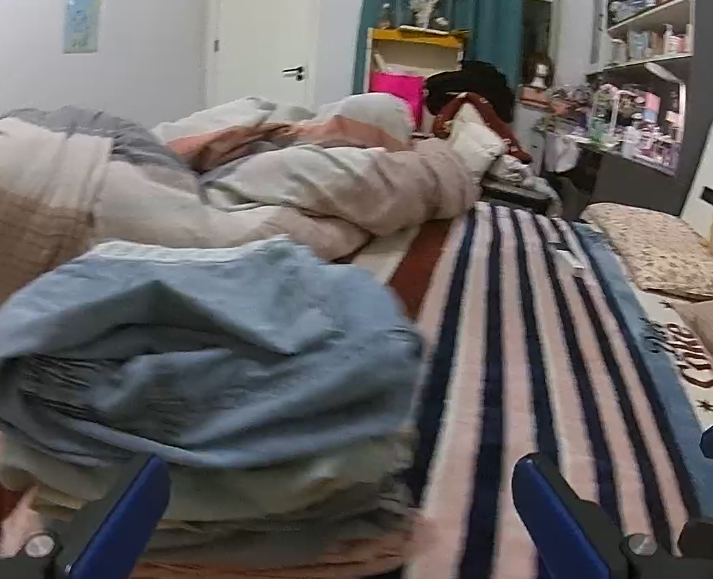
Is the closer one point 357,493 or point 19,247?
point 357,493

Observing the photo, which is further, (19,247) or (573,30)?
(573,30)

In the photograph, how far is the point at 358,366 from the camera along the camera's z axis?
21.2 cm

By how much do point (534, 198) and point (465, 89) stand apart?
67.6cm

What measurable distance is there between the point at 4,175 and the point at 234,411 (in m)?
0.407

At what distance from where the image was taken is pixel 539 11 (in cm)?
238.4

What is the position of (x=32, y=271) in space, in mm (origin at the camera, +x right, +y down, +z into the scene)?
(-374, -32, 383)

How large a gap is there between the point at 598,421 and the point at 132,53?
10.212 ft

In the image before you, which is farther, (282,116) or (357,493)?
(282,116)

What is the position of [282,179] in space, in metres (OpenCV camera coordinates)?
(-0.127, -0.191, 0.705)

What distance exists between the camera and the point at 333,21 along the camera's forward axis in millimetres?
2718

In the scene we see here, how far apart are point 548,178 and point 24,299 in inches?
103.18

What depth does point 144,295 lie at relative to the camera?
21.1cm

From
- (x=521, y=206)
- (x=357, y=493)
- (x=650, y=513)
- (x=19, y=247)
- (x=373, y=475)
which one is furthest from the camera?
(x=521, y=206)

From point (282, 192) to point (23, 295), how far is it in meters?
0.523

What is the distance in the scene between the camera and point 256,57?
296.5 centimetres

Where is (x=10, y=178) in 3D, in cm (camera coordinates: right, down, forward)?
(-38.6, -14.0, 34.5)

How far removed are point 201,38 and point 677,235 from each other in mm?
3509

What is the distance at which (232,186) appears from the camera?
0.663m

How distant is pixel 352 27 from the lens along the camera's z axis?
2.711 metres

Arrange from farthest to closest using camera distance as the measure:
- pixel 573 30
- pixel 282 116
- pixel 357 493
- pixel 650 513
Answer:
pixel 573 30 > pixel 282 116 > pixel 650 513 > pixel 357 493

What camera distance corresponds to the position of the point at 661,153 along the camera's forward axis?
1.464 m

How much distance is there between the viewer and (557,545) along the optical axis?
77 mm
